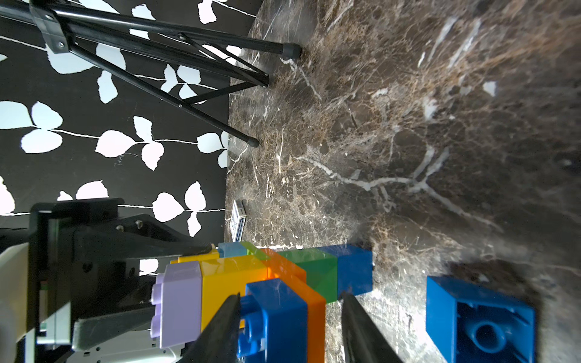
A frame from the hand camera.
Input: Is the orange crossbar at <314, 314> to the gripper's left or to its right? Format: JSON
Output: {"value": "right"}
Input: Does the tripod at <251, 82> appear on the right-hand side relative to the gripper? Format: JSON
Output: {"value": false}
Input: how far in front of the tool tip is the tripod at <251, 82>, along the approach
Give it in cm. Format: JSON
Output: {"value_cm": 35.9}
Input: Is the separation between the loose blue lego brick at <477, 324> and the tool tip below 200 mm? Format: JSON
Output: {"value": true}
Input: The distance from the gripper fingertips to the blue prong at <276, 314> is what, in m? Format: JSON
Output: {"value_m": 0.014}
